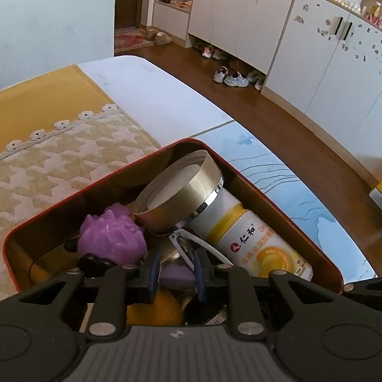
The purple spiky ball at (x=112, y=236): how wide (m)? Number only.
0.047

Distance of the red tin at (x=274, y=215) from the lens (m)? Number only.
0.184

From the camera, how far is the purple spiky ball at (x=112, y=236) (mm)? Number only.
162

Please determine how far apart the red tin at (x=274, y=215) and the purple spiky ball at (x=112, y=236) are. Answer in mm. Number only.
121

